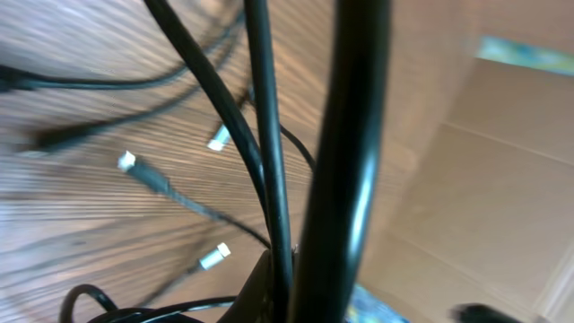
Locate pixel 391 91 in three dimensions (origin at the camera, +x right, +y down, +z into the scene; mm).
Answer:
(170, -115, 479)

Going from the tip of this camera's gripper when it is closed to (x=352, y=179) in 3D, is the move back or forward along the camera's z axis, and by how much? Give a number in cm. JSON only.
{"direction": "back", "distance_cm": 5.0}

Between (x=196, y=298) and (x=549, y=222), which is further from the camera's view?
(x=549, y=222)

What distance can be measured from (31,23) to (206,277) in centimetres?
26.4

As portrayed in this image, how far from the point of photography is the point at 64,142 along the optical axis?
15.7cm

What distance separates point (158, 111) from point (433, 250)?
916 millimetres

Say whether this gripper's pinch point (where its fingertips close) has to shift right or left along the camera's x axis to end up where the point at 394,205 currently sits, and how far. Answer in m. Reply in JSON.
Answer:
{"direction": "right", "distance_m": 0.328}

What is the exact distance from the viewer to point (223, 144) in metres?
0.25

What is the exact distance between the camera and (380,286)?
0.94 metres

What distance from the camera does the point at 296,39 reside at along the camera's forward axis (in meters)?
0.26

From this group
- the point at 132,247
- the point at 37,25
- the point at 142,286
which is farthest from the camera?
the point at 142,286

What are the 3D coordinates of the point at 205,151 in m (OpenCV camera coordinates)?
(-0.066, -0.009, 0.236)

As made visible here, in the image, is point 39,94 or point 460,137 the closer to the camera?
point 39,94

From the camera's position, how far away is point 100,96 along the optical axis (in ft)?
0.53

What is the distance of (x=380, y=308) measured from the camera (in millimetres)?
951

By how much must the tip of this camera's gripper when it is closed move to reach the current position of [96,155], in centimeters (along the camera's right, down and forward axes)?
(-11.3, -3.7, 7.7)

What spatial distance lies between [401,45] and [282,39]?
10.31 inches

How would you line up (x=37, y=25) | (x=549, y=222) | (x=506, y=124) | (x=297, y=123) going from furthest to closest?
(x=506, y=124)
(x=549, y=222)
(x=297, y=123)
(x=37, y=25)

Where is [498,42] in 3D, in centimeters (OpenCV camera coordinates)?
(61.4, -34.8, 84.2)

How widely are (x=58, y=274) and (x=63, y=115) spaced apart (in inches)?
4.27

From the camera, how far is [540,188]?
762mm

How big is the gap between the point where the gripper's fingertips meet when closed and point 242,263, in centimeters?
28.4

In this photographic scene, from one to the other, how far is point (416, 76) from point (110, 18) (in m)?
0.52

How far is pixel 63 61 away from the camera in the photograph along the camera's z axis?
14.1 centimetres

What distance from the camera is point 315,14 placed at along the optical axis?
262 mm

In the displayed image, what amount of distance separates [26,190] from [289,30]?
0.691 ft

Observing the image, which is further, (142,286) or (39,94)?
(142,286)
